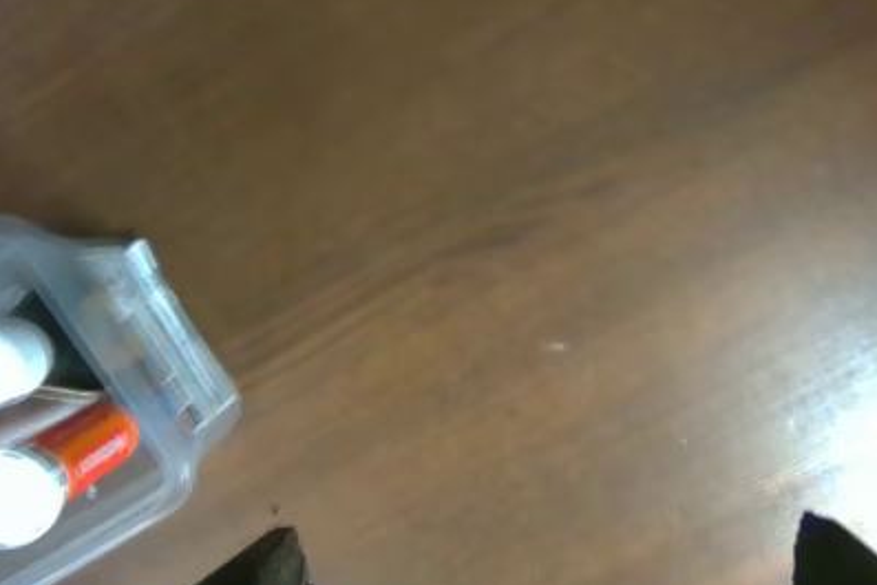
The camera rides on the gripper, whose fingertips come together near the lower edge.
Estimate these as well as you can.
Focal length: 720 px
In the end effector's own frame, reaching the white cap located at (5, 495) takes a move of 17 cm left, 9 cm down and 12 cm forward.
